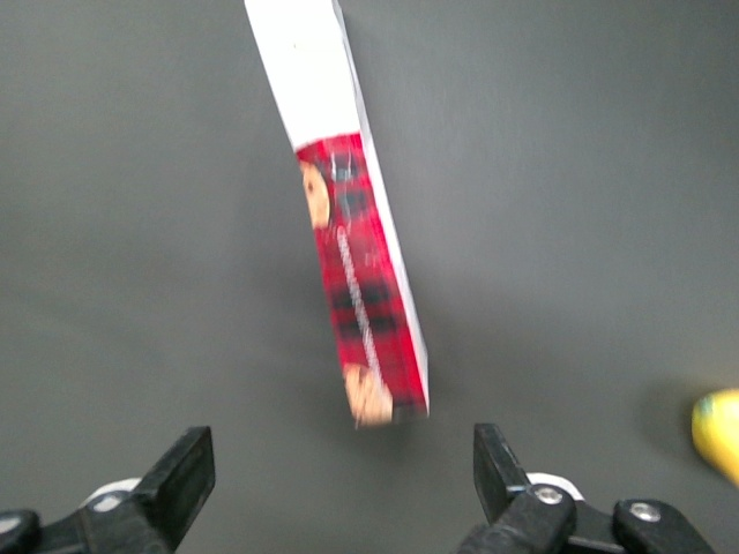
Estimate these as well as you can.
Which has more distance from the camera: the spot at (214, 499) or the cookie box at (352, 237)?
The spot at (214, 499)
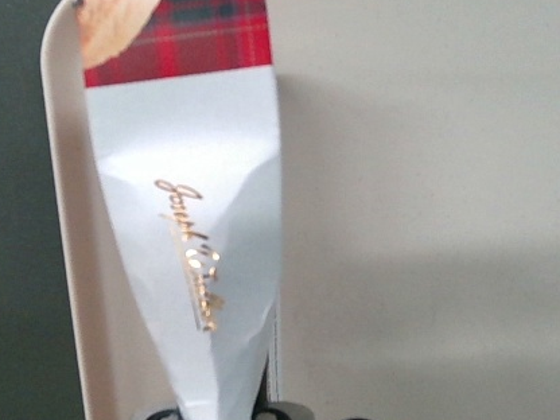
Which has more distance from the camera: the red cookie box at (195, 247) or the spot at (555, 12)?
The spot at (555, 12)
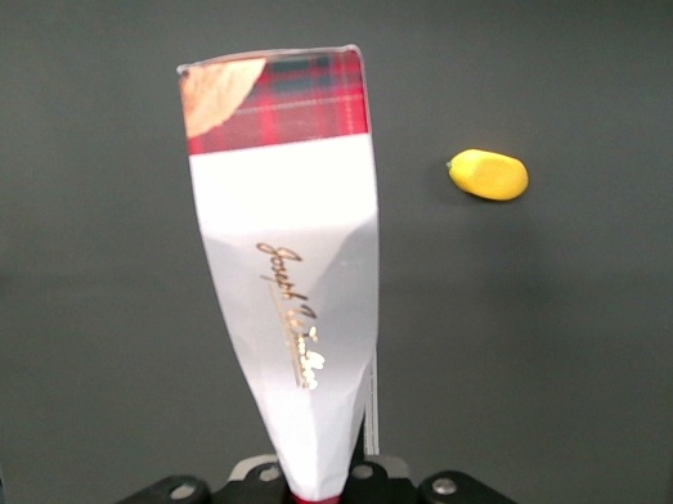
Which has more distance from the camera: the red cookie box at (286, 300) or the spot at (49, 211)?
The spot at (49, 211)
